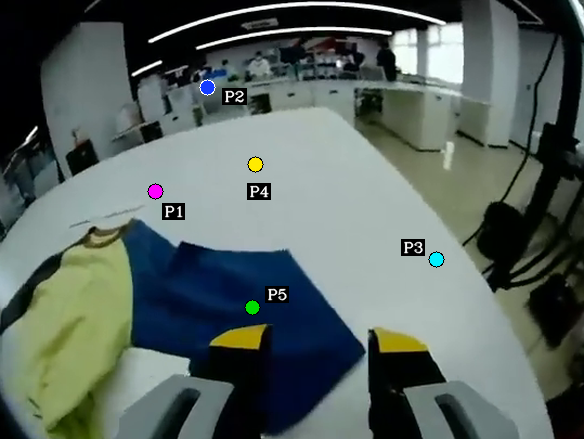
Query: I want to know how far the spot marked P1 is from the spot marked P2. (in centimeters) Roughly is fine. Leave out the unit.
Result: 194
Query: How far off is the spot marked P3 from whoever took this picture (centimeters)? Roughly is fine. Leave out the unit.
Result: 18
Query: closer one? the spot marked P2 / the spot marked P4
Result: spot marked P4
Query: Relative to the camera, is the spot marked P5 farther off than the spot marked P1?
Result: nope
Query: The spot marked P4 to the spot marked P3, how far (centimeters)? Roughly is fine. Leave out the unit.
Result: 34
